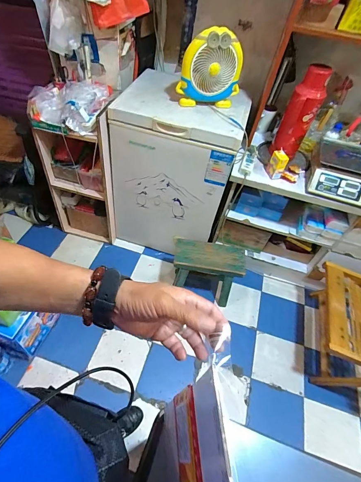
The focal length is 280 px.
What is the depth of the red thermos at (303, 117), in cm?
121.6
